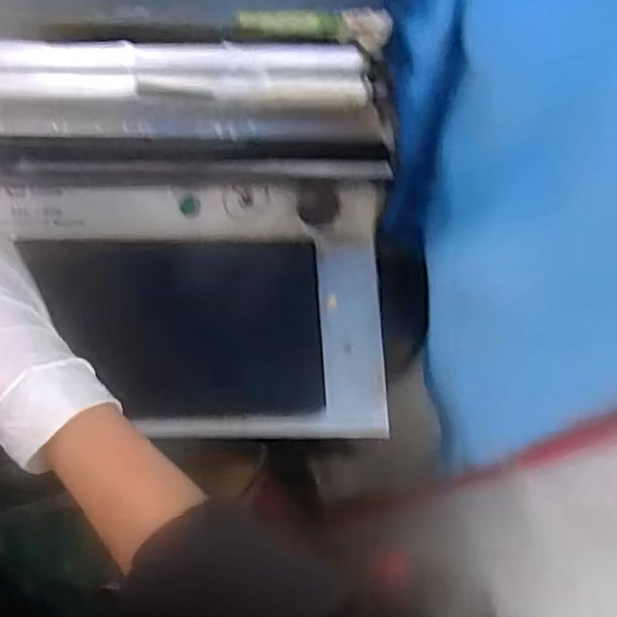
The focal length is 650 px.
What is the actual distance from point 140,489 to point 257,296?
0.252m

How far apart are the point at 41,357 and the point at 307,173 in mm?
255

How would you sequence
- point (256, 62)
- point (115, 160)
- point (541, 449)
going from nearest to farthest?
point (115, 160)
point (256, 62)
point (541, 449)

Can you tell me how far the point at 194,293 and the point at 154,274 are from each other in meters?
0.032

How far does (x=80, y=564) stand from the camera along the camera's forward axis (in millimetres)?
332

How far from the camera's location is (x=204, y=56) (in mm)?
463

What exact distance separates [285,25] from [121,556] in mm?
371

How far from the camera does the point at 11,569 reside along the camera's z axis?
12.15 inches

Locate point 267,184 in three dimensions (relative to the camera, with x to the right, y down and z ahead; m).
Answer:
(-0.034, -0.080, 0.471)

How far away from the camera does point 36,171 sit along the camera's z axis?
419 mm

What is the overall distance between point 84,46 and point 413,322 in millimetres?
353

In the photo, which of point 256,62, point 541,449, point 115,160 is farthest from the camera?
point 541,449

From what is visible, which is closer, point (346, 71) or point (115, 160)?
point (115, 160)

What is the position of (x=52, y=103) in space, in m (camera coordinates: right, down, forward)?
(-0.172, -0.131, 0.431)

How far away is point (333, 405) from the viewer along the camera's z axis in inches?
17.93

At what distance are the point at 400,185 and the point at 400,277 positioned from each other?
0.077m

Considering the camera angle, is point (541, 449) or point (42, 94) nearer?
point (42, 94)

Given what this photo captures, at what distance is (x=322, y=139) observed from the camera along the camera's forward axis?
1.492 feet

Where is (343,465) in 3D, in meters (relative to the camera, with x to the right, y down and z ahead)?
(0.033, 0.181, 0.724)

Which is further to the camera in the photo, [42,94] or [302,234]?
[302,234]

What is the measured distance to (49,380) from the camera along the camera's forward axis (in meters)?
0.241

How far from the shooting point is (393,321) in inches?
24.57

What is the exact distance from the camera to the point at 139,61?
0.453 meters
